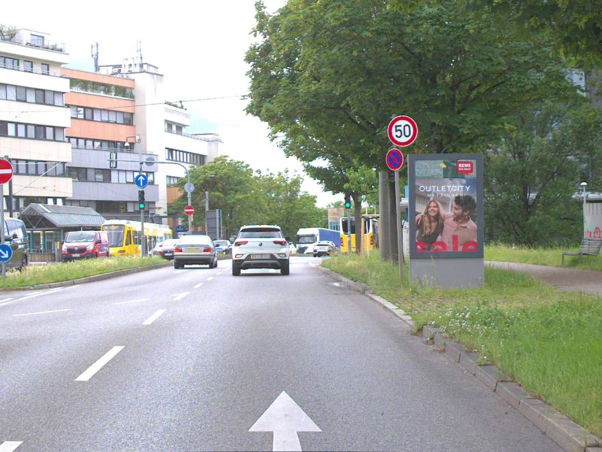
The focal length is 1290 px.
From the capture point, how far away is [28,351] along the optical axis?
14035mm

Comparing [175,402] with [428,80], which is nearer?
[175,402]

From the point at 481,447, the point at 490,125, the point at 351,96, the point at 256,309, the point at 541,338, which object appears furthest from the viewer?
the point at 351,96

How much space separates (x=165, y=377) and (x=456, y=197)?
1336 cm

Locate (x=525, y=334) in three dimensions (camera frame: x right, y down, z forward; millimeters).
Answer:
(2224, 1068, 12851)

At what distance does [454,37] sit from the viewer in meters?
26.9

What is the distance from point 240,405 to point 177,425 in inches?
40.3

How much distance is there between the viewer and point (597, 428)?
26.6 ft

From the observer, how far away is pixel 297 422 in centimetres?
917

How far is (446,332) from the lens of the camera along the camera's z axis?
14473 mm

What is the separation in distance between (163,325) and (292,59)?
18059mm

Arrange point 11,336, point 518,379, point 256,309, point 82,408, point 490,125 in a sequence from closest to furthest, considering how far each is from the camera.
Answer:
1. point 82,408
2. point 518,379
3. point 11,336
4. point 256,309
5. point 490,125

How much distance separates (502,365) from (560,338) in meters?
1.16

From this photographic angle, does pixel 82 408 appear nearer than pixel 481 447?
No

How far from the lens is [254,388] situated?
11.0 meters

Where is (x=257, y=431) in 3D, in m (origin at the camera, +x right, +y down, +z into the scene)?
(-0.30, 1.42, 8.94)

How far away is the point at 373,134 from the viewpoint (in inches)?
1434

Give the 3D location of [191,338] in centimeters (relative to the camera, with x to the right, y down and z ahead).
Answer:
(-130, 133, 1527)

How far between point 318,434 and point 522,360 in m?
2.69

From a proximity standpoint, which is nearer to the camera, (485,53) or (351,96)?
(485,53)

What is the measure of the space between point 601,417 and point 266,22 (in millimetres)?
27289

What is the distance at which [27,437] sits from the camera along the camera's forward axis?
27.9 ft

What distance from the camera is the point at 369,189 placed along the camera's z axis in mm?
51777
